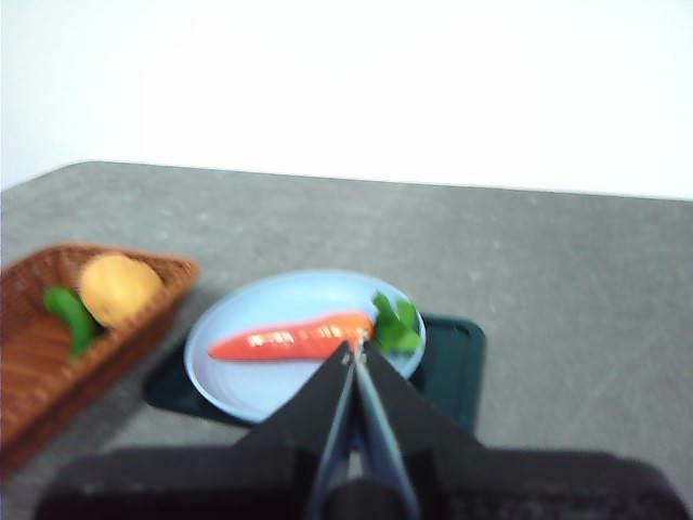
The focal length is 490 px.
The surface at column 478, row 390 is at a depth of 15.5 inches.
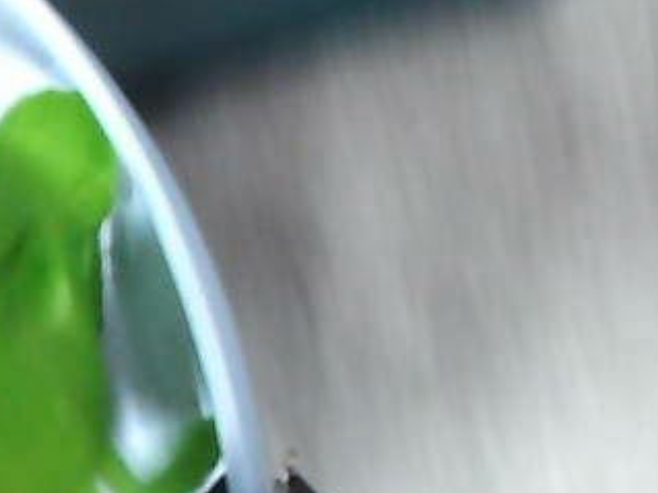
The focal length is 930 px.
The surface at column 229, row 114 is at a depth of 8.7 inches.
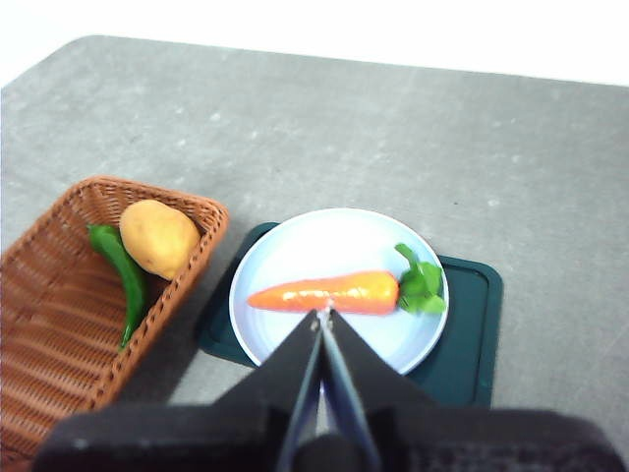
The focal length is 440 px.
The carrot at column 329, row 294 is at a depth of 15.4 inches.
